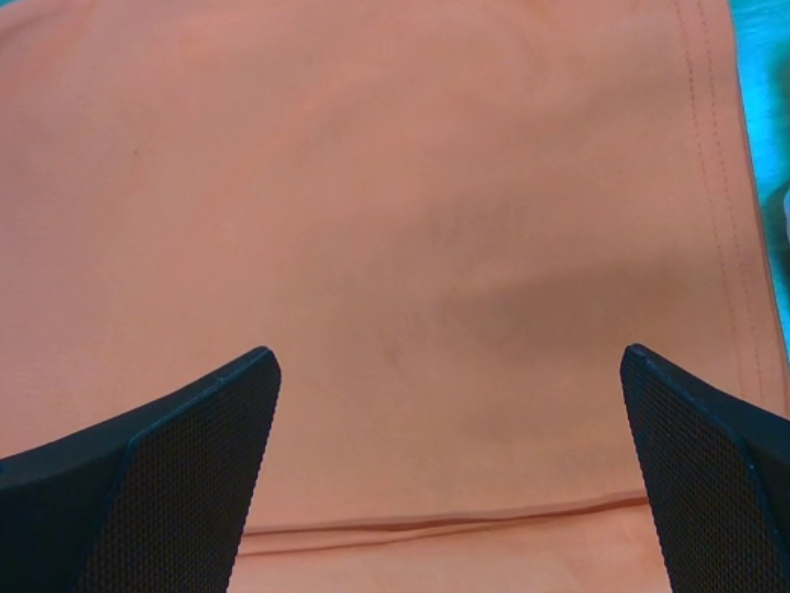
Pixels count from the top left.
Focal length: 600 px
<question>What's the depth to the orange cloth at <426, 156>, in millimeters? Reply in plain English.</question>
<answer>The distance from the camera to the orange cloth at <426, 156> is 231 mm.</answer>
<question>What lateral offset separates the orange cloth at <426, 156> from the gripper's fingertips, in millimeters? Reply in plain English.</question>
<answer>The side offset from the fingertips to the orange cloth at <426, 156> works out to 10 mm left.</answer>
